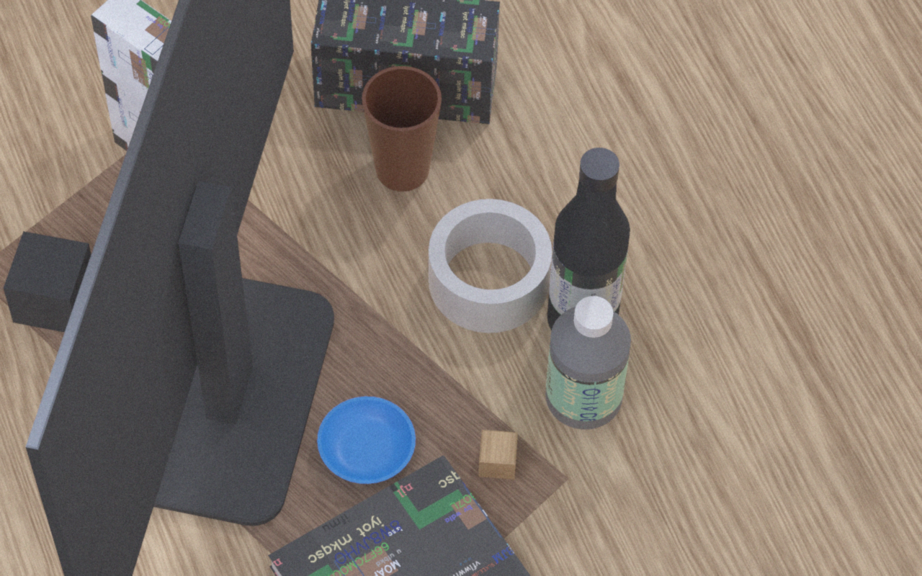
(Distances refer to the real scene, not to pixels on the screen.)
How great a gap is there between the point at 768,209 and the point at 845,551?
1.073ft

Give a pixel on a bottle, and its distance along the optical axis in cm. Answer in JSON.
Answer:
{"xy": [587, 364], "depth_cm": 192.7}

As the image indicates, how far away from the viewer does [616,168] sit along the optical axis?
1866 mm

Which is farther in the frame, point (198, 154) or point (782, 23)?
point (782, 23)

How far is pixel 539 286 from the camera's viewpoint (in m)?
2.031

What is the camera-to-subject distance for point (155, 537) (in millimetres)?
1955

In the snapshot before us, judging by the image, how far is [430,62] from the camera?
2.095m

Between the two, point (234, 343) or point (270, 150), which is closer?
point (234, 343)

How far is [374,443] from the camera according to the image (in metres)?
1.996

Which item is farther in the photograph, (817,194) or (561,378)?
(817,194)

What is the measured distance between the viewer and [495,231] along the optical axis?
6.844 feet

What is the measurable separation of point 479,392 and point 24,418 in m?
0.374

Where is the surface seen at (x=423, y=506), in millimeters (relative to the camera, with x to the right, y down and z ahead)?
(-29, 174, 1948)

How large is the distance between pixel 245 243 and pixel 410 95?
189 mm

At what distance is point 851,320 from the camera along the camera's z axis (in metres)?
2.068

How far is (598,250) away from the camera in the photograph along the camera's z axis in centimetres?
192.5

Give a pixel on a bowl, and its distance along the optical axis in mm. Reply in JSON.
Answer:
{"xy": [366, 440], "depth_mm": 1997}

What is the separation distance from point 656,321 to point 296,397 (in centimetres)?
31.1

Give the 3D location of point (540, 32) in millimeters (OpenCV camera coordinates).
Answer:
(72, -232, 2219)
